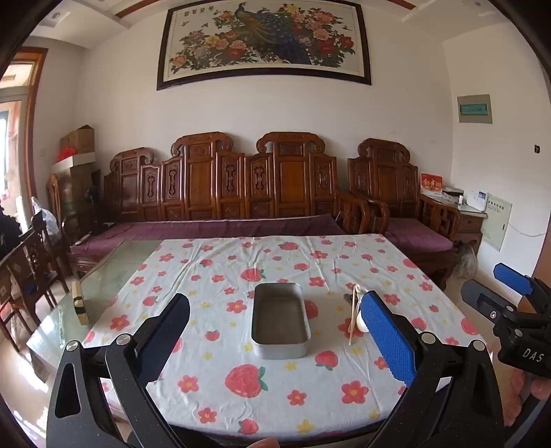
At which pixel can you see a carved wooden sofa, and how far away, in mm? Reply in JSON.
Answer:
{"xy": [241, 193], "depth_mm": 1543}

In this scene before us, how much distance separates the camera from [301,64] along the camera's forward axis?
49.43 inches

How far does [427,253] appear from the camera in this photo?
3.464 ft

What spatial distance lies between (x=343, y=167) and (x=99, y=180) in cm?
227.1

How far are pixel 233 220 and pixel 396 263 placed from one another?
1.122 meters

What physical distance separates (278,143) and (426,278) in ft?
4.314

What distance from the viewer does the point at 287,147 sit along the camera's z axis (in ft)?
4.895

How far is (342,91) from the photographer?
4.439 feet

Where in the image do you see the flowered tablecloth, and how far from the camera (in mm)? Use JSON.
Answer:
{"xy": [275, 379], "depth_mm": 340}

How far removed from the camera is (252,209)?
5.130 feet

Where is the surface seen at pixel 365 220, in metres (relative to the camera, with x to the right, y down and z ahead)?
(0.472, -0.072, 1.033)

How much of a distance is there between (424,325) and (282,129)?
1.527m

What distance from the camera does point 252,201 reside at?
1.554 meters

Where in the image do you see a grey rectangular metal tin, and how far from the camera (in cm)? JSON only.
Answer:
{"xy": [279, 321], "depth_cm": 49.2}

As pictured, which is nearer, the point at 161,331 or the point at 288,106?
the point at 161,331

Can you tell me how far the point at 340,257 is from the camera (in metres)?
0.781

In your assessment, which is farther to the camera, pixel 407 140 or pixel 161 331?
pixel 407 140

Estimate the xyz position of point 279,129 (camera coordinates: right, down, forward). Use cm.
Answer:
(3.3, -80.6, 147.9)

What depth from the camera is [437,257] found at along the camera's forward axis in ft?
3.530

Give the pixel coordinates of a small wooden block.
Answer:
(78, 303)

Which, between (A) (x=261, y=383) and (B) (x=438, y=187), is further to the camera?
(B) (x=438, y=187)
